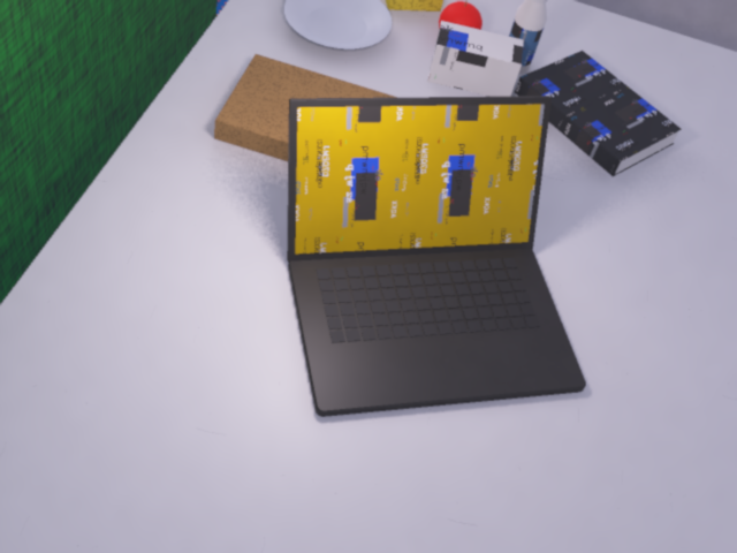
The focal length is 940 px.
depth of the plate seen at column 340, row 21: 1.51 meters
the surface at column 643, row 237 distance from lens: 1.31 meters
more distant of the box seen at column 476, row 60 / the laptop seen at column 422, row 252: the box
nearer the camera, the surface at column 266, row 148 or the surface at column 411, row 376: the surface at column 411, row 376
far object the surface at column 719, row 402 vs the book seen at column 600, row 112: the book seen at column 600, row 112
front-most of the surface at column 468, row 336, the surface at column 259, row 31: the surface at column 468, row 336
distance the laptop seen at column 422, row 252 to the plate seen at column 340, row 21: 0.50 meters
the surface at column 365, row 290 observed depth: 1.15 meters
